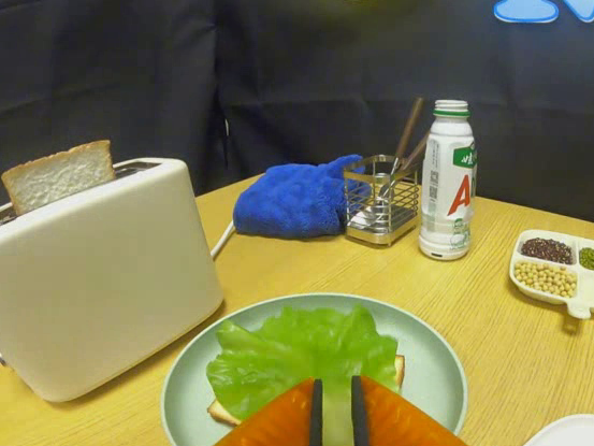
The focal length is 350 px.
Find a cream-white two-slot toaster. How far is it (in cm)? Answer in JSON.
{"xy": [85, 274], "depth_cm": 20.2}
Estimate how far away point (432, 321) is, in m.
0.302
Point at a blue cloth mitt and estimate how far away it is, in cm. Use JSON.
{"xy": [290, 206], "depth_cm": 46.2}
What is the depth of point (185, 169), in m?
0.262
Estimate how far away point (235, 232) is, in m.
0.505
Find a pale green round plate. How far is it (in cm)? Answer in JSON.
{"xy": [434, 376], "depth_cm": 22.0}
